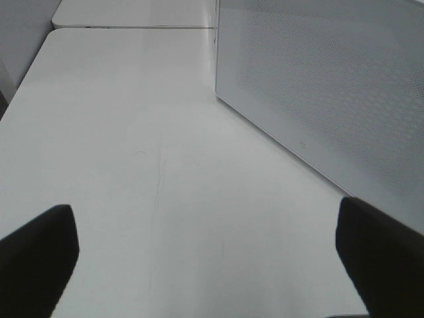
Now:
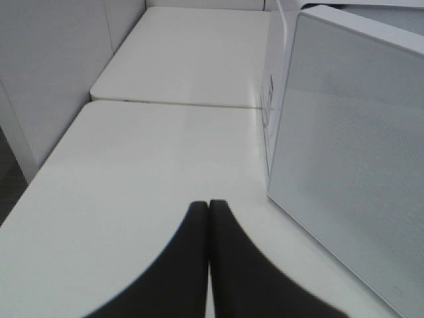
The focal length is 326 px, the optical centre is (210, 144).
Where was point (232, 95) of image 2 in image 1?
[186, 17]
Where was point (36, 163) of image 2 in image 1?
[14, 84]
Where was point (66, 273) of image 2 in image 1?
[58, 161]
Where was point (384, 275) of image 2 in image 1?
[295, 137]
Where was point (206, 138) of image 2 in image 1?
[164, 55]
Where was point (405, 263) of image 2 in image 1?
[305, 124]
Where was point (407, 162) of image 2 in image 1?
[300, 45]
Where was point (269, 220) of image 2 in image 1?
[217, 114]
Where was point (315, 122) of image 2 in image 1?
[242, 24]
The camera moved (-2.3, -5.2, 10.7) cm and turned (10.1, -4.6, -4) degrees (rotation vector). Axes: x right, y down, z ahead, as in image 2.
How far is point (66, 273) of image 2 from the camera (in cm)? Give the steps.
Match in image 1: (58, 161)
Lens distortion: small
Without the rotation = (58, 161) rotated by (-10.1, 4.6, 4) degrees = (83, 208)
Shift in y = 208 - 273 = -65 px
Pixels from centre = 208 - 144 = 64 px
Depth = (focal length * move down - pixels from centre * move ahead) / shift = (326 * (-5.2) - 64 * 10.7) / (-65) = (-1695.2 - 684.8) / (-65) = -2380 / (-65) = 36.6 cm
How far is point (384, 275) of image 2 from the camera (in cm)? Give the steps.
Match in image 1: (295, 137)
Lens distortion: small
Without the rotation = (295, 137) rotated by (-10.1, 4.6, 4) degrees = (323, 203)
Shift in y = 203 - 275 = -72 px
Pixels from centre = 203 - 144 = 59 px
Depth = (focal length * move down - pixels from centre * move ahead) / shift = (326 * (-5.2) - 59 * 10.7) / (-72) = (-1695.2 - 631.3) / (-72) = -2326.5 / (-72) = 32.3 cm
